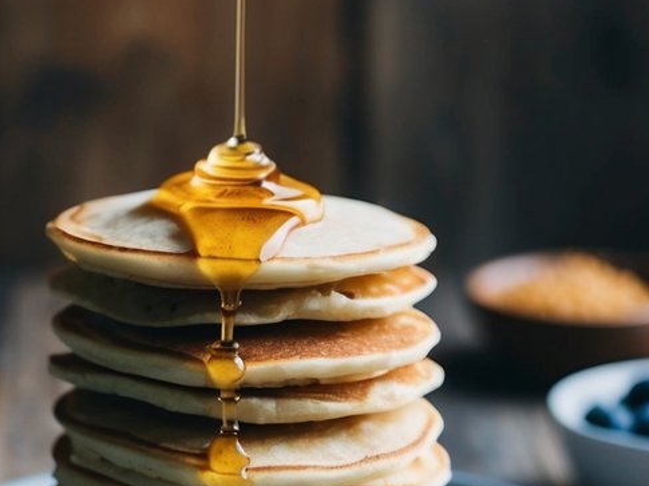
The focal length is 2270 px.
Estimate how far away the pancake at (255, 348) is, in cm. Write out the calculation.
Opposite edges: (61, 341), (438, 343)
Real span ~ 9.7 cm
Span in the image = sqrt((438 - 61)**2 + (343 - 341)**2) = 377 px
Depth = focal length * real span / span in the image = 2270 * 9.7 / 377 = 58.4 cm
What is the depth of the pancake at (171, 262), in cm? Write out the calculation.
Opposite edges: (48, 235), (434, 247)
Real span ~ 10.0 cm
Span in the image = sqrt((434 - 48)**2 + (247 - 235)**2) = 386 px
Depth = focal length * real span / span in the image = 2270 * 10.0 / 386 = 58.8 cm
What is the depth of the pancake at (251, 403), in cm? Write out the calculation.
Opposite edges: (52, 373), (443, 379)
Real span ~ 10.1 cm
Span in the image = sqrt((443 - 52)**2 + (379 - 373)**2) = 391 px
Depth = focal length * real span / span in the image = 2270 * 10.1 / 391 = 58.6 cm
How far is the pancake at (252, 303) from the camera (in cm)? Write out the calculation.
Opposite edges: (57, 296), (428, 296)
Real span ~ 9.6 cm
Span in the image = 428 - 57 = 371 px
Depth = focal length * real span / span in the image = 2270 * 9.6 / 371 = 58.7 cm
